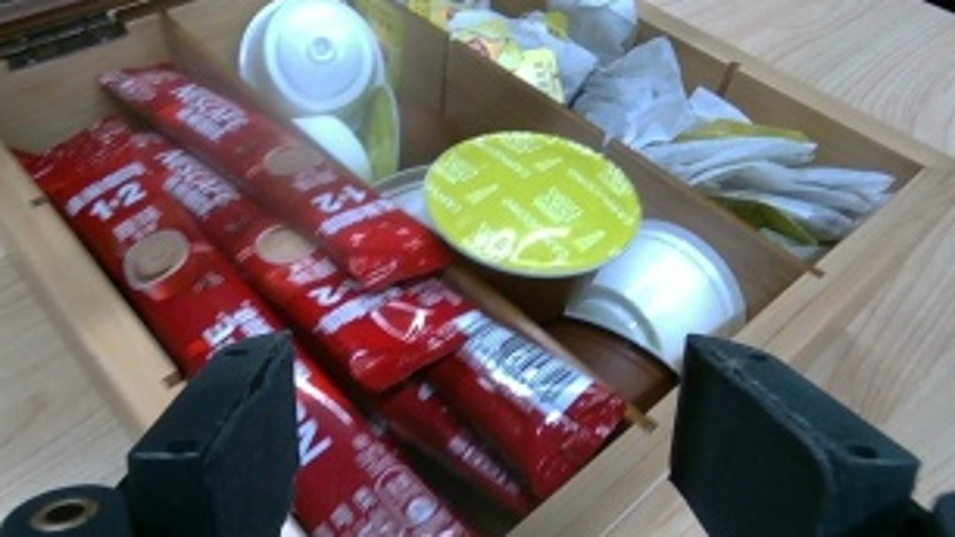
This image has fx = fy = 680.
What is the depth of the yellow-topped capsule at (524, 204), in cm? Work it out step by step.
Real size ≈ 5.3 cm
Endpoints: (426, 204), (641, 204)
Size in the image = 641 − 426 = 215 px
Depth = focal length × real size / size in the image = 680 × 5.3 / 215 = 16.8 cm
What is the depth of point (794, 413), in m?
0.075
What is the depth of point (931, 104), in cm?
35.8
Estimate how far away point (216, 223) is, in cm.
17.1
